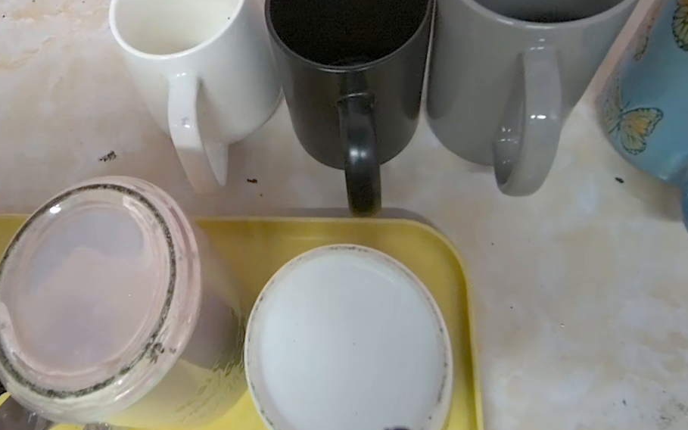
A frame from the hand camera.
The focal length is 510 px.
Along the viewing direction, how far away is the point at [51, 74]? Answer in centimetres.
35.7 centimetres
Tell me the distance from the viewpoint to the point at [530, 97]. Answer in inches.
8.3 inches
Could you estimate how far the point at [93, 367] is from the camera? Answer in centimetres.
16.1 centimetres
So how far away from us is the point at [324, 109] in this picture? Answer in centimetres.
25.4 centimetres
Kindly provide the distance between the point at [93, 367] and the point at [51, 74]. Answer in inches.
11.2 inches
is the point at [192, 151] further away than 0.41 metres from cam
No
